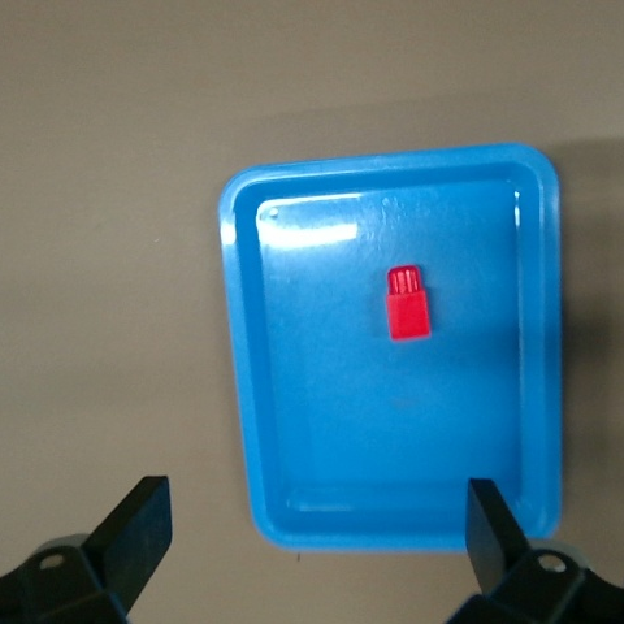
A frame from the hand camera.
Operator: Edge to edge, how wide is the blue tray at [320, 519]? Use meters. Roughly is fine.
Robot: Approximately 0.26 meters.
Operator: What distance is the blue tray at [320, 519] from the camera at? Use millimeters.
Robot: That's 453 millimeters.
